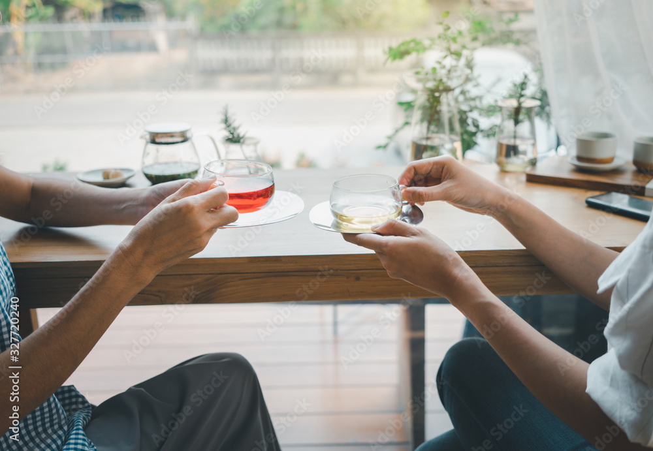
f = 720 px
The white saucer at pixel x=341, y=227 further away than the glass teapot at pixel x=171, y=152? Answer in JSON.
Answer:
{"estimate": false}
Tell me the distance between the camera and the glass vase at pixel x=435, y=113. I need it in m. Answer in JSON.
Answer:
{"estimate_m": 1.39}
From where the camera stands, is the point at x=423, y=123 or the point at x=190, y=282 closer? Answer in JSON.
Answer:
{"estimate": "point at x=190, y=282"}
Check: the point at x=270, y=367 nearer than 0.8 meters to camera? Answer in JSON.
Answer:
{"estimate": false}
How far does the point at x=580, y=32 lie from the point of view of this shot? I need it in m. Answer in JSON.
Answer:
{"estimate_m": 1.48}
Calculate the distance from the white saucer at pixel x=341, y=227 to the glass vase at pixel x=435, y=113. I need it in m. Answer in JSON.
Answer:
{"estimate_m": 0.51}
